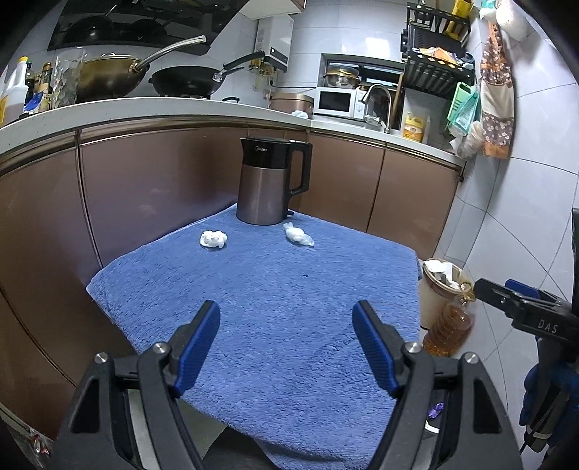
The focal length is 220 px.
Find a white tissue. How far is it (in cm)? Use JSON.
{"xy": [210, 239], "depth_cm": 47.8}
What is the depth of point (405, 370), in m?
0.064
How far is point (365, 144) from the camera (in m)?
1.072
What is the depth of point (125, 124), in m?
0.313
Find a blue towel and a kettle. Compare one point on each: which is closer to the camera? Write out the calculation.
Blue towel: at (286, 376), depth ≈ 24.1 cm
Kettle: at (264, 196), depth ≈ 59.3 cm
Depths: 24.1 < 59.3
Answer: blue towel
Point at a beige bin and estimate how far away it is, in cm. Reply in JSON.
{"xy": [435, 294], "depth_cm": 79.8}
